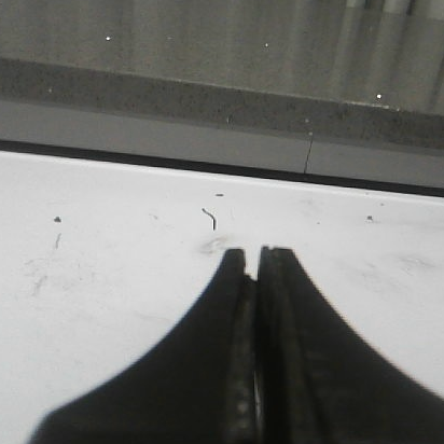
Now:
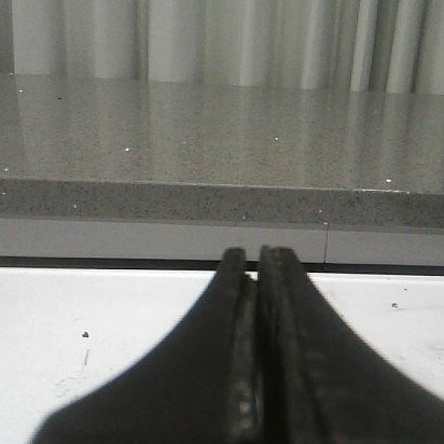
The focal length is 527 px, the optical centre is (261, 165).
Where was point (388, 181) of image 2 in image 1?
[378, 97]
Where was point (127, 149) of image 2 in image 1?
[108, 38]
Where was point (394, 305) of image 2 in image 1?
[370, 218]
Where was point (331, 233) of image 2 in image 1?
[315, 144]
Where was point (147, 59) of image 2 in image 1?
out of view
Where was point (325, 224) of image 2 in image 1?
[311, 134]
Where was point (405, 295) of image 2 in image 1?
[382, 210]
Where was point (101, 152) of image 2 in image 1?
[80, 38]
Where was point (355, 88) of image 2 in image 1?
[351, 4]
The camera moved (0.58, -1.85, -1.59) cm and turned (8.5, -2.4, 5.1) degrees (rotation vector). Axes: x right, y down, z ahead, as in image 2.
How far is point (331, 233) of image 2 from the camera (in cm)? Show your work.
Same point in image 1: (315, 144)
Lens distortion: small
With the camera's turn undone = (315, 144) rotated by (-8.5, 2.4, -5.1) degrees = (339, 217)
Disparity in y = 217 - 233 = -16 px
Pixels from centre = 217 - 165 = 52 px
Depth = (focal length · move down - pixels from centre · move ahead) / disparity = (527 · (-1.85) - 52 · (-1.59)) / (-16) = (-974.95 - (-82.68)) / (-16) = -892.27 / (-16) = 55.8 cm
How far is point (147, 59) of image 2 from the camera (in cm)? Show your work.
Same point in image 1: out of view, so can't triangulate
Depth ≈ 112.4 cm
